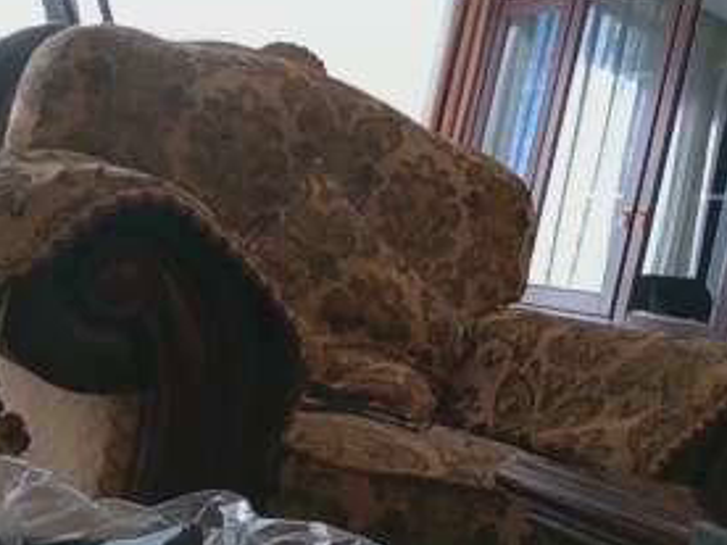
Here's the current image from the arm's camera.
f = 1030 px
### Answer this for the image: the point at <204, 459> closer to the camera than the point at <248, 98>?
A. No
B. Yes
B.

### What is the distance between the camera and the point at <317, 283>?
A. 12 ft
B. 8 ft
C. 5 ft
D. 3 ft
C.

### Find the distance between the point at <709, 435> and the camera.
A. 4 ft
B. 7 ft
A.

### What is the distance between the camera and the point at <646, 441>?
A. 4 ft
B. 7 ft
A.

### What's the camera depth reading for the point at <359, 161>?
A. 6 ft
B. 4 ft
A.

